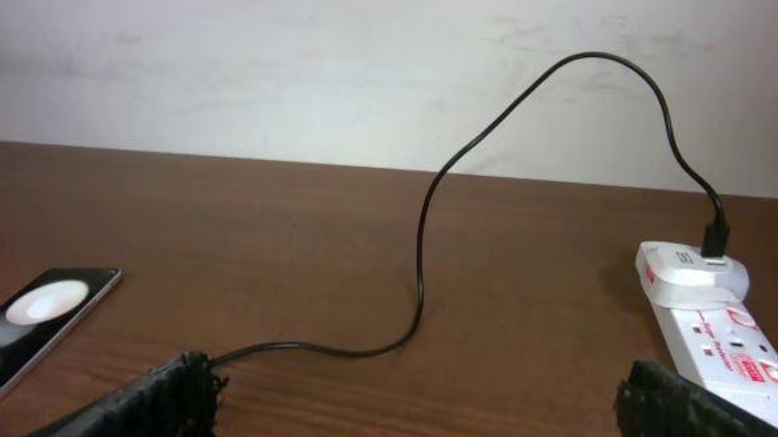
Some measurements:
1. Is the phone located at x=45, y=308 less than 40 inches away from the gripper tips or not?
yep
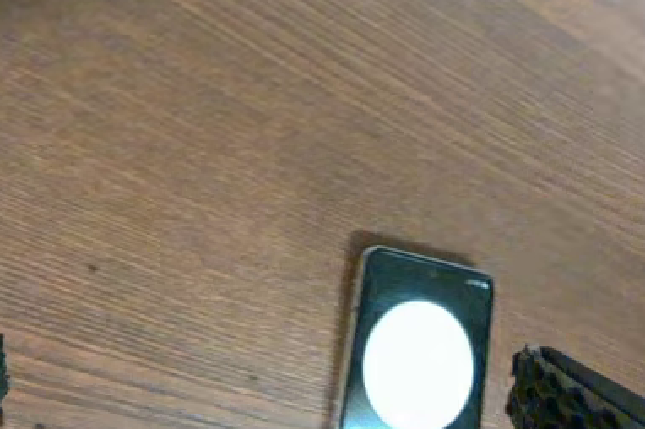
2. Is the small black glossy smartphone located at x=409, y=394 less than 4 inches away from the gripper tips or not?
nope
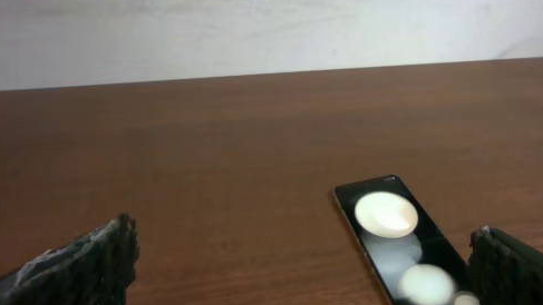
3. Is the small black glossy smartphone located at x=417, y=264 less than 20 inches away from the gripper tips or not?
yep
